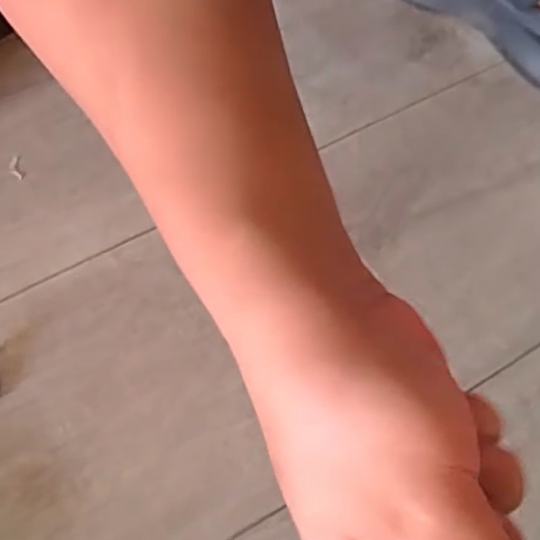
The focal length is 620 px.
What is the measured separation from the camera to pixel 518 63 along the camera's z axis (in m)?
0.51

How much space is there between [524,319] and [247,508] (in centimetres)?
21.6

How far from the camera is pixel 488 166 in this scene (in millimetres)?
472

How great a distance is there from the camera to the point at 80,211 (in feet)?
1.41

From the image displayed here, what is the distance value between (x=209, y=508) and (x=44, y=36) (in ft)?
0.81

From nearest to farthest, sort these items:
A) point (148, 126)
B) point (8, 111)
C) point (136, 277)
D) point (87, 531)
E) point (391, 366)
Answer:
point (391, 366), point (148, 126), point (87, 531), point (136, 277), point (8, 111)

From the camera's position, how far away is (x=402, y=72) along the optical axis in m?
0.51

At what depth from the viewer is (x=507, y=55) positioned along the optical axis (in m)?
0.52

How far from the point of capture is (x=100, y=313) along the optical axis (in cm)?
39.6

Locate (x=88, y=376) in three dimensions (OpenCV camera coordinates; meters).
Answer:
(-0.112, 0.066, 0.376)

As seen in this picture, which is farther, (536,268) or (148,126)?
(536,268)

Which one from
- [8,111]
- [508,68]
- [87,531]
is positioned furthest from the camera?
[508,68]

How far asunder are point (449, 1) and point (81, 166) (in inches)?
12.28

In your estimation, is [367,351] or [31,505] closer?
[367,351]

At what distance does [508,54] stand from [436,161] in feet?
0.39

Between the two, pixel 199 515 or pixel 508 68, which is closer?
pixel 199 515

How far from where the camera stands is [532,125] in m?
0.49

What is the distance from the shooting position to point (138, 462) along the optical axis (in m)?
0.35

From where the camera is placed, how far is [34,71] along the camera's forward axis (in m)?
0.47

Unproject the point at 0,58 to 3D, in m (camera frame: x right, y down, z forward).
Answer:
(-0.197, -0.152, 0.477)

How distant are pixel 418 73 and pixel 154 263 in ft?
0.85

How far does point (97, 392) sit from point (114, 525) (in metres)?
0.08

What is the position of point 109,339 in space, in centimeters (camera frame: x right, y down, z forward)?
(-10.1, 4.5, 38.9)
